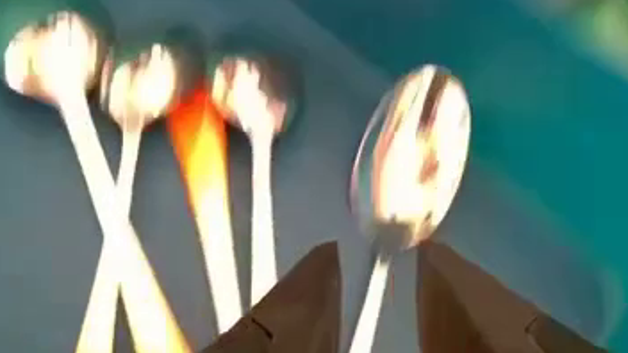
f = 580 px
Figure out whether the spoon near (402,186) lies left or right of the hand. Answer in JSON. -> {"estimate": "right"}
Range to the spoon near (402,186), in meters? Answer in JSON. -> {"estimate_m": 0.187}
